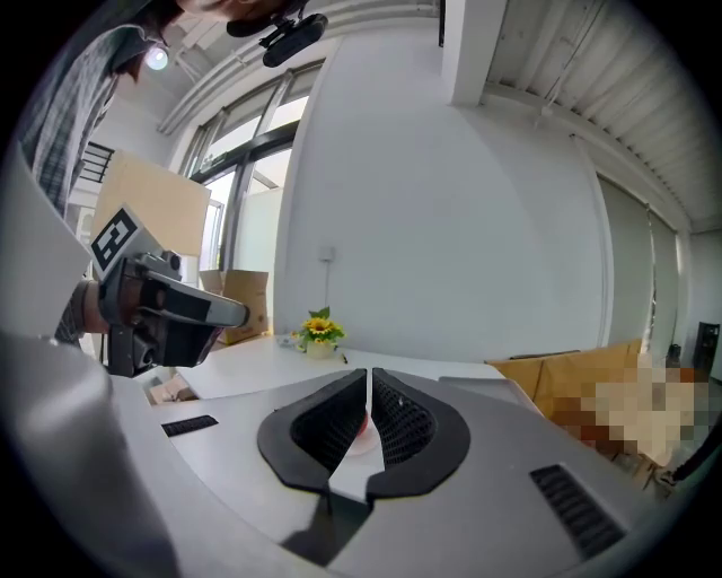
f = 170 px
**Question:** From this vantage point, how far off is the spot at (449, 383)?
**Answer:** about 0.467 m

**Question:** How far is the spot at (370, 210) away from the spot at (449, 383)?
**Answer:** about 0.886 m

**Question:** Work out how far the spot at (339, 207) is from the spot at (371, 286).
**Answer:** about 0.507 m

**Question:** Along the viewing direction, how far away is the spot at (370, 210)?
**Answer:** about 0.900 m

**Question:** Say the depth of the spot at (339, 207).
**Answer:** about 0.941 m

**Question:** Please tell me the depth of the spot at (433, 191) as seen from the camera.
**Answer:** about 0.823 m

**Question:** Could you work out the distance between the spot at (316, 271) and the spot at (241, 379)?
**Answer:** about 0.675 m

